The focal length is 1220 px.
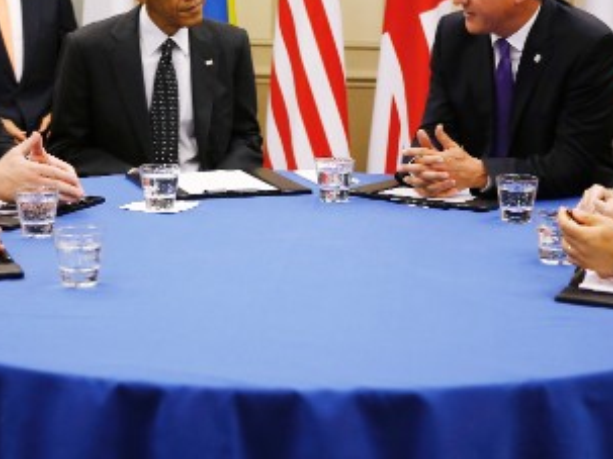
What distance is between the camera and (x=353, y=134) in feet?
22.1

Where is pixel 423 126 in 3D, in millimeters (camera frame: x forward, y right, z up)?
(3738, 359, 316)

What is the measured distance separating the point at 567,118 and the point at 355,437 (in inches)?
79.8

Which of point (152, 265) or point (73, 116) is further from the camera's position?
point (73, 116)

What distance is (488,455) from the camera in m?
1.65

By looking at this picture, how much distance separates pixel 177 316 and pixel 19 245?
2.35 feet

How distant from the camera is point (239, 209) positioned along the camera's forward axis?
305cm

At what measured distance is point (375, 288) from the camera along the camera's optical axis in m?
2.19

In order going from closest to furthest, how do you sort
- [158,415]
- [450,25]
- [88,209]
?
[158,415]
[88,209]
[450,25]

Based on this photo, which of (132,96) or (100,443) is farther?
(132,96)

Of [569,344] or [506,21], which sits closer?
[569,344]

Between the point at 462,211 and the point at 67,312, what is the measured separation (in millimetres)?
1318

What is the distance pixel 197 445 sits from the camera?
5.36ft

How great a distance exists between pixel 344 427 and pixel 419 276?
722 millimetres

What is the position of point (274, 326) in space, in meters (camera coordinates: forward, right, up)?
(1.91, -0.05, -0.15)

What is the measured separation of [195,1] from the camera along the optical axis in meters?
4.04

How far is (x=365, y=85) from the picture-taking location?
6.63m

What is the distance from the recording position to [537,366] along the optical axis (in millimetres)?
1724

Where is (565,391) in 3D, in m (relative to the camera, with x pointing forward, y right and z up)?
(1.68, 0.35, -0.22)

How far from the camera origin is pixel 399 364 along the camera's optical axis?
1.72 m

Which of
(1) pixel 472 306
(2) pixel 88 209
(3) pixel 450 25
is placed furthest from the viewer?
(3) pixel 450 25

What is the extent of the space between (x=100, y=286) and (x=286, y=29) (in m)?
3.81

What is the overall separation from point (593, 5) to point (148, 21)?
2.67 m
